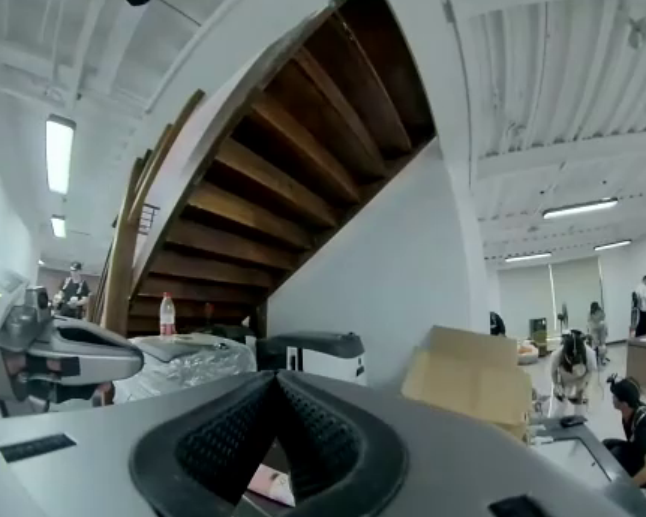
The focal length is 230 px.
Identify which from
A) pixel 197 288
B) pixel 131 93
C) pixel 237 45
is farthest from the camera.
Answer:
pixel 197 288

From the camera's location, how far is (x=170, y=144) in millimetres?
1035

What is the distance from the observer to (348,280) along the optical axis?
5.891ft

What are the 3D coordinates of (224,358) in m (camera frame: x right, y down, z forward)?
(-0.384, 0.407, 0.805)

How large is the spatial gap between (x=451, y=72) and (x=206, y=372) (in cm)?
177.6

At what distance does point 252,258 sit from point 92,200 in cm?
249.4

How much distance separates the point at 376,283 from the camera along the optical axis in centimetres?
169.6

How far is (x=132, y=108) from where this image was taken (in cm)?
95.1

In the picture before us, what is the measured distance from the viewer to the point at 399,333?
157.6 centimetres

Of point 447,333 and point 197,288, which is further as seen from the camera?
point 197,288

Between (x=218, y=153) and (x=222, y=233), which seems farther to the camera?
(x=222, y=233)

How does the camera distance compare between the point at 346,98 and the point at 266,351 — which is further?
the point at 266,351

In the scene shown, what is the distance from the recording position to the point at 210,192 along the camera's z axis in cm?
106.7

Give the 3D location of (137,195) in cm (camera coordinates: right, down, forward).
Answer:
(-120.9, -42.2, 115.7)

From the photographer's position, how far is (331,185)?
1.488 metres

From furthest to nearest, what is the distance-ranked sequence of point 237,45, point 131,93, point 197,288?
point 197,288 → point 131,93 → point 237,45

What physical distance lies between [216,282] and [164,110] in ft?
4.380

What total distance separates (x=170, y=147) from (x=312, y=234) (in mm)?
1237

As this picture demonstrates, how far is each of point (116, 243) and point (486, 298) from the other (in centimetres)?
301.6

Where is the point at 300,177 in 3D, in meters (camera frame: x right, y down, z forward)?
(-0.133, -0.512, 1.377)

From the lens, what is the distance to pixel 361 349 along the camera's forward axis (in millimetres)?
1470

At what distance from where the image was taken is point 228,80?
0.877 m

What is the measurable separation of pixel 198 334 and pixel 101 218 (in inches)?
120.49
